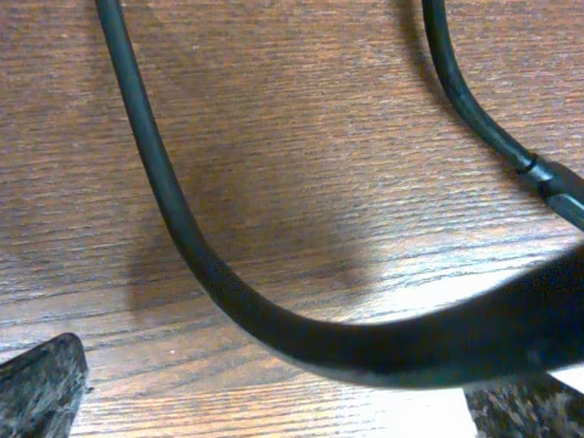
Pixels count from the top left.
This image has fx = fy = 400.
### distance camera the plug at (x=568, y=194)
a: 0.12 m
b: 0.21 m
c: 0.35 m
a

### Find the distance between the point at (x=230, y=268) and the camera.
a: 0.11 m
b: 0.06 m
a

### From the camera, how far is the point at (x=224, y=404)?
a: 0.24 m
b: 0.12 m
b

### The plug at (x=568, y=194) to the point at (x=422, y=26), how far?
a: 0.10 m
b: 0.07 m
b

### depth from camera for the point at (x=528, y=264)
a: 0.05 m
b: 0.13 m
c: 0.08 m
b

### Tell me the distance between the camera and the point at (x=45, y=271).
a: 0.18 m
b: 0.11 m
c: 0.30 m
b

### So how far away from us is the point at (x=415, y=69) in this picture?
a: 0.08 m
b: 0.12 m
b

